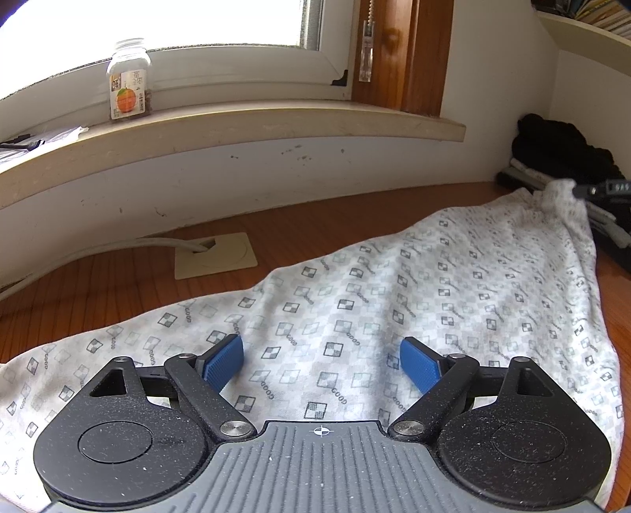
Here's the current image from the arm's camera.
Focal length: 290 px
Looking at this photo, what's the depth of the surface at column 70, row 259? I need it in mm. About 202 mm.
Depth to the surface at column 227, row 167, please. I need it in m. About 0.260 m.
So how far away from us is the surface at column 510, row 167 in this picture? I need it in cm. About 55.9 cm.
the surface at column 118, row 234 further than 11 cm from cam Yes.
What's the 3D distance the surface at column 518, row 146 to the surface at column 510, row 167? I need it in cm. About 5.7 cm.
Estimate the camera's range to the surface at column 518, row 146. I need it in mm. About 527 mm.
